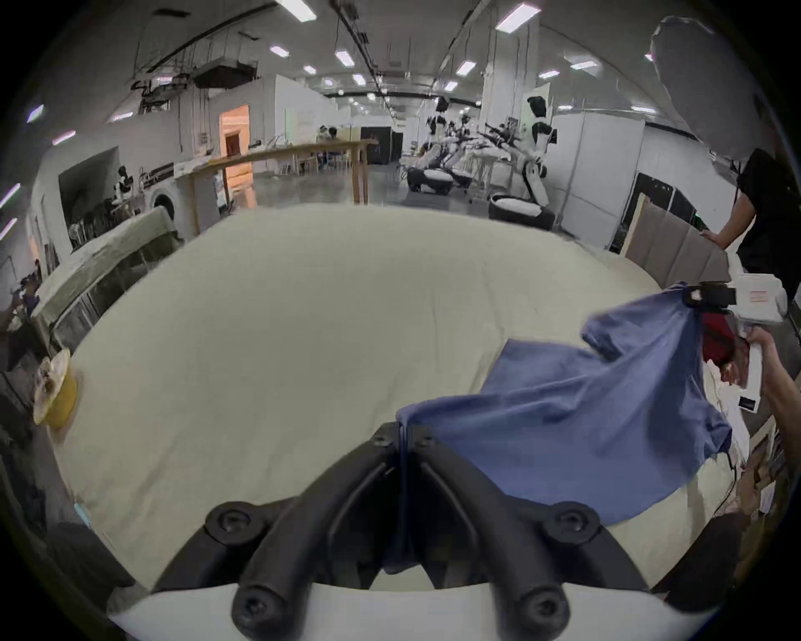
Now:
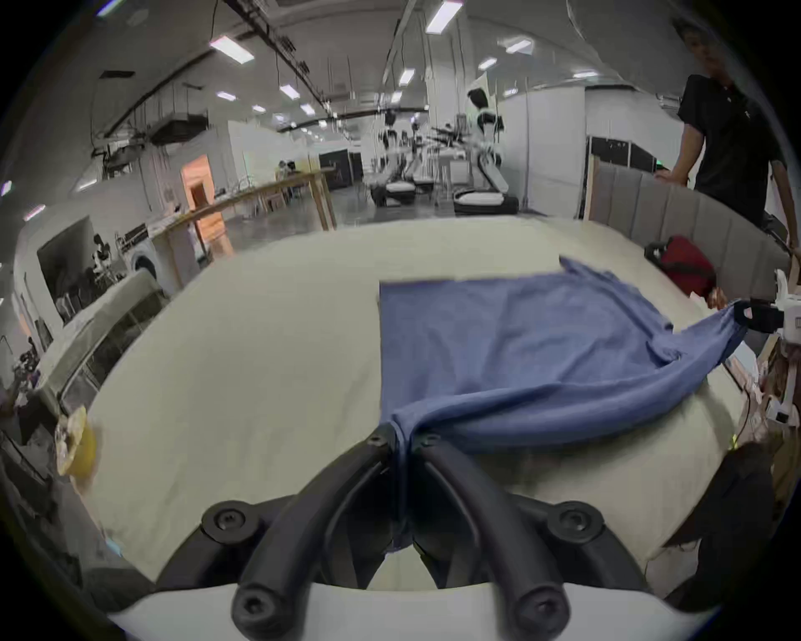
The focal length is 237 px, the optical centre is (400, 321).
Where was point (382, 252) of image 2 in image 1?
[416, 240]
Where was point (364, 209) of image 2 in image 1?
[395, 190]
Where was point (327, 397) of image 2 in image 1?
[336, 400]
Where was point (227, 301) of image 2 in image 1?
[240, 258]
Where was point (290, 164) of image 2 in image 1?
[332, 130]
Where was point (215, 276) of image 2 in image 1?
[235, 228]
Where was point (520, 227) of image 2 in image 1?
[559, 246]
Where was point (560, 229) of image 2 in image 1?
[600, 259]
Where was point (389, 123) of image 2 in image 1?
[441, 110]
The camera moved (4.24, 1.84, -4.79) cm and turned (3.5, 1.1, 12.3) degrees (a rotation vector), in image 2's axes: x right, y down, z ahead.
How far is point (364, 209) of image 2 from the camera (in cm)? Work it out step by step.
Same point in image 1: (395, 190)
Lens distortion: too large to triangulate
Estimated depth ≈ 375.3 cm
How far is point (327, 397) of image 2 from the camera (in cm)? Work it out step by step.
Same point in image 1: (336, 400)
Lens distortion: small
With the camera's turn undone = (336, 400) rotated by (-3.5, -1.1, -12.3) degrees = (350, 430)
Parallax in y = 430 - 397 = 33 px
Pixels from centre = 430 - 321 = 109 px
Depth = (focal length * move down - pixels from centre * move ahead) / parallax = (237 * 1.84 - 109 * (-4.79)) / 33 = (436.08 - (-522.11)) / 33 = 958.19 / 33 = 29.0 cm
